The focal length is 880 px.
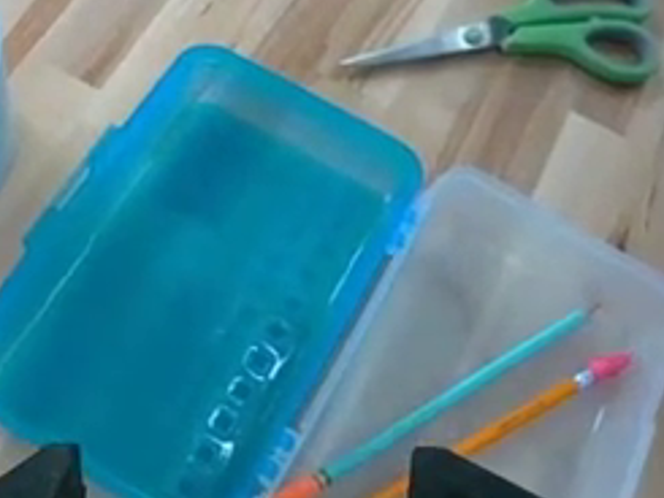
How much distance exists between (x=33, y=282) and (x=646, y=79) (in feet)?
1.190

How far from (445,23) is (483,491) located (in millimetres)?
461

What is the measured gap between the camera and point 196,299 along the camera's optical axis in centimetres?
40.5

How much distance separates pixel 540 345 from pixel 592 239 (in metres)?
0.054

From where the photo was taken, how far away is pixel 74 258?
1.299 ft

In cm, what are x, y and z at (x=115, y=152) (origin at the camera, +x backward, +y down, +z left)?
(-40.6, -4.5, 10.2)

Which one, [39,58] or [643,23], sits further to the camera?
[643,23]

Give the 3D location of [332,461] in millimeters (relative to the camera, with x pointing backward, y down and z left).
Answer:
(-384, 94, 1)

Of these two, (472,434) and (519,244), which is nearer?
(472,434)

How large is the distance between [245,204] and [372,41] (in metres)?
0.132

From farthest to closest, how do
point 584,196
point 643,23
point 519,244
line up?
point 643,23 > point 584,196 > point 519,244

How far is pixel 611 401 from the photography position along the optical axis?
1.385 feet

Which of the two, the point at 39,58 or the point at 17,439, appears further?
the point at 39,58

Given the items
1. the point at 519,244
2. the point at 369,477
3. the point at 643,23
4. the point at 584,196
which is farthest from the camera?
the point at 643,23

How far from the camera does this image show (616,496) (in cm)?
37.6

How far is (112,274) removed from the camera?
40.0cm

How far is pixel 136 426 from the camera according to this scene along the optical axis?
1.213ft

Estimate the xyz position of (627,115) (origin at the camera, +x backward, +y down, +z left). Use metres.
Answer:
(-0.525, -0.072, -0.158)

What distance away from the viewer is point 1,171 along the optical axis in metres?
0.401

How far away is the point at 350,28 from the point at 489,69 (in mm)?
79

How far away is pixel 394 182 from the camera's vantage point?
45.1 cm

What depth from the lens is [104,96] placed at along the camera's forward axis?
0.448 meters

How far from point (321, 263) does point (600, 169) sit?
6.68 inches
